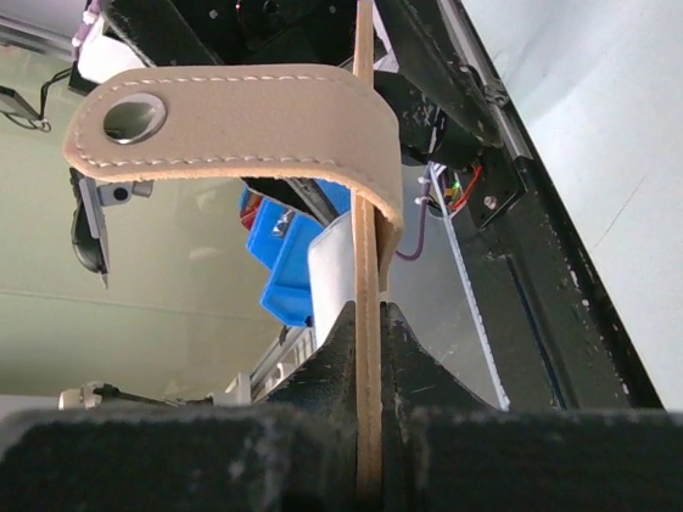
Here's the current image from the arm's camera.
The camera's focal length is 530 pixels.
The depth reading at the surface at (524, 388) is 47 centimeters.
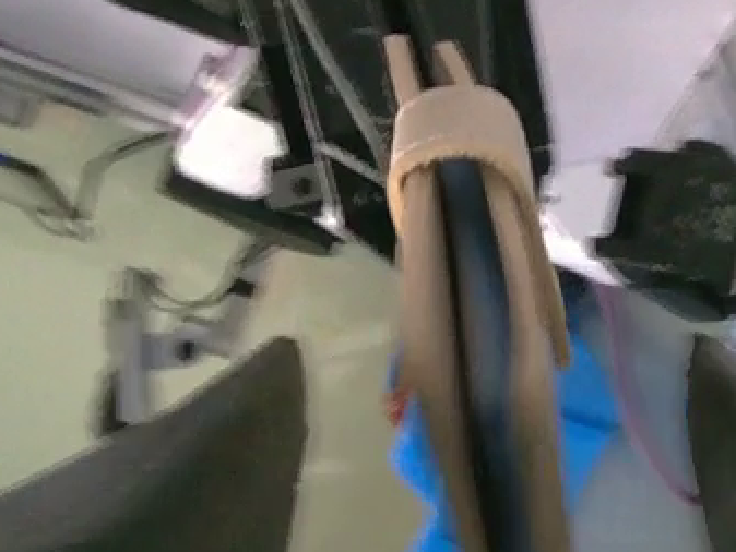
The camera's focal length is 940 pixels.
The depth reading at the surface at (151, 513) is 9 centimeters.
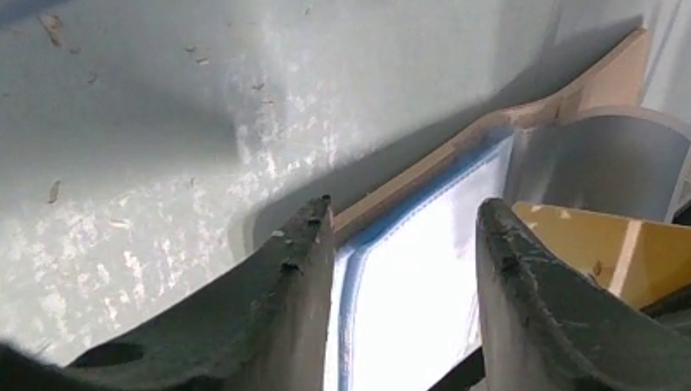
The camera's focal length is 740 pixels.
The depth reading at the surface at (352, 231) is 19 centimeters.
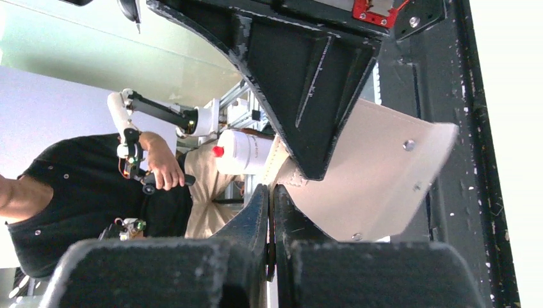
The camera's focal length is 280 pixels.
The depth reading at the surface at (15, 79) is 157 centimeters.
